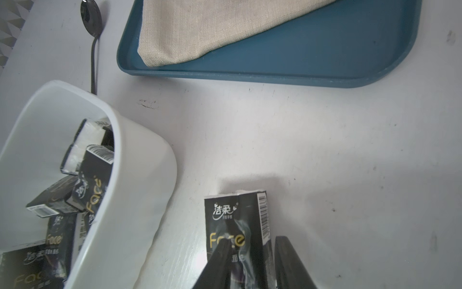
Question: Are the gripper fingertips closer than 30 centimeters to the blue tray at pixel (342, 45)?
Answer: Yep

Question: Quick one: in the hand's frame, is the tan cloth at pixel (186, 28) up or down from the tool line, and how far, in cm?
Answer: Up 11.9 centimeters

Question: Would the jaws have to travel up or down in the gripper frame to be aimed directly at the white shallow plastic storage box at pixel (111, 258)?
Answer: Down

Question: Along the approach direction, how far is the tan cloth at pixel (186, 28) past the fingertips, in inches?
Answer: About 5.5 inches

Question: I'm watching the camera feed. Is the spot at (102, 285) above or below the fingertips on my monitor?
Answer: Below

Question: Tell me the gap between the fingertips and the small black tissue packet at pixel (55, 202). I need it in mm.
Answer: About 176 millimeters

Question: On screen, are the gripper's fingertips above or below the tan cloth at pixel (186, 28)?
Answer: Below

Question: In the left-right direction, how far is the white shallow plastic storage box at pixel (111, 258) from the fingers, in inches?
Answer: Left 3.6 inches

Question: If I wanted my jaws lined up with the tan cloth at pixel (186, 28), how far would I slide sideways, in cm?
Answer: Left 5.8 centimeters

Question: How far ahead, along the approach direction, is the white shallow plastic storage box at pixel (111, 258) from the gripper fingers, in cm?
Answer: About 0.7 centimeters

